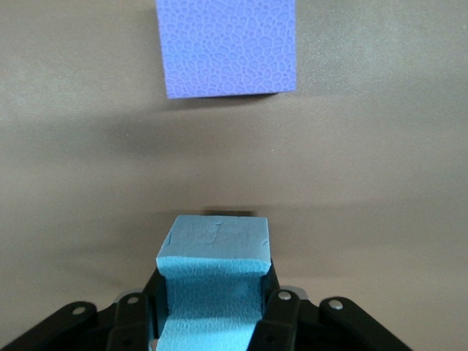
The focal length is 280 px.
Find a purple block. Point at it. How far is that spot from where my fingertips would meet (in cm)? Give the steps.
Where the fingertips would meet: at (217, 279), depth ≈ 16.4 cm
Purple block: at (226, 46), depth ≈ 11.8 cm
Forward = object depth - fingertip depth = 11.8 - 16.4 = -4.6 cm
Right of the fingertips ≈ 0.7 cm
Down from the fingertips ≈ -11.4 cm
Straight-line distance = √(forward² + right² + down²) = √((-4.6)² + 0.7² + (-11.4)²) = 12.3 cm
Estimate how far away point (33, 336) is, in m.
0.097
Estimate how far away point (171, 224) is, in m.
0.203
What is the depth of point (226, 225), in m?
0.166
